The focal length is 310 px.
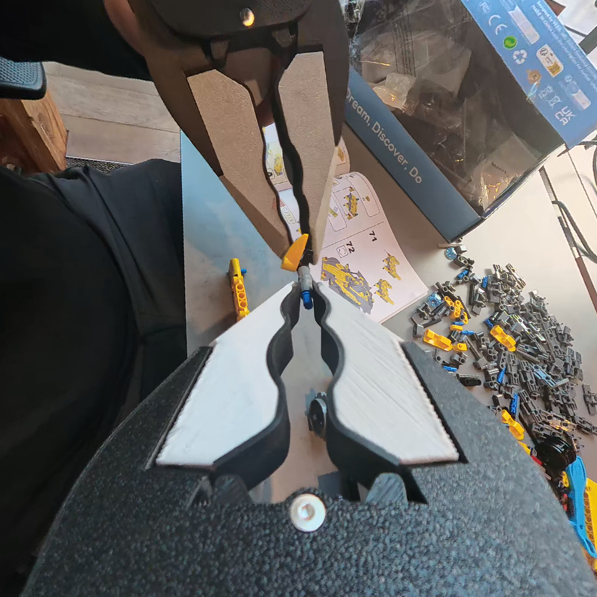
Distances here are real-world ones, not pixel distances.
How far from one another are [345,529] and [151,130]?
1379 millimetres

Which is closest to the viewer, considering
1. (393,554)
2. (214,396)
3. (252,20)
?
(393,554)

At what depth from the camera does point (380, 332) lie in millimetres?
101

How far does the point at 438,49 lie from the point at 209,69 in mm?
354

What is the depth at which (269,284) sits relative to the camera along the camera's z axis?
305mm

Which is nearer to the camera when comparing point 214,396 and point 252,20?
point 214,396

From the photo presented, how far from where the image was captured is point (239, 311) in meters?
0.266

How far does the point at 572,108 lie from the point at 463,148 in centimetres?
12.2

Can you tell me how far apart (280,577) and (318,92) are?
0.181 meters

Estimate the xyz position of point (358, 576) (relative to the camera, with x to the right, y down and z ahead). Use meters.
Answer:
(0.009, 0.041, 0.041)

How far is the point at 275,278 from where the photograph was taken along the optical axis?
0.308 meters

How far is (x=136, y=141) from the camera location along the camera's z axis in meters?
1.121

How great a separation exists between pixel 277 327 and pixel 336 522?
0.209 feet

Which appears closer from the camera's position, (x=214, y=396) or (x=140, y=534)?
(x=140, y=534)

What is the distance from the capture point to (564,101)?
261 mm

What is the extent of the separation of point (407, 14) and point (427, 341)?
0.358 m

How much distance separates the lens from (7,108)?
0.764 metres

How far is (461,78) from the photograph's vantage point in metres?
0.381

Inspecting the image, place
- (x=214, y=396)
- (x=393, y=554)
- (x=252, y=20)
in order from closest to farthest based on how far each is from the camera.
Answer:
1. (x=393, y=554)
2. (x=214, y=396)
3. (x=252, y=20)

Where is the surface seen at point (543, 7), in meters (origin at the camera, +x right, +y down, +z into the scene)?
(0.207, -0.243, 0.265)

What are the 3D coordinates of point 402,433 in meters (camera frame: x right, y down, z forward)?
(0.024, 0.031, 0.067)

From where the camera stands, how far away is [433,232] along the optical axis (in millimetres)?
401
